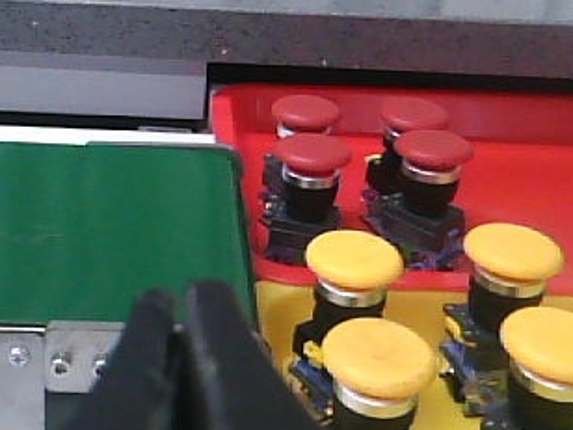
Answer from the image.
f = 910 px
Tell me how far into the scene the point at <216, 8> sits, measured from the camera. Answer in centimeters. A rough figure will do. 60 centimeters.
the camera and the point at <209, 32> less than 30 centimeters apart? No.
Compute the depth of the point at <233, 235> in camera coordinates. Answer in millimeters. 394 millimeters.
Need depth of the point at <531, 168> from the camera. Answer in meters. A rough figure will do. 0.64 meters.
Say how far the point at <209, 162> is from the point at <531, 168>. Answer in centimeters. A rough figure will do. 27 centimeters.
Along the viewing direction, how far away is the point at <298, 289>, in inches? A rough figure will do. 17 inches.
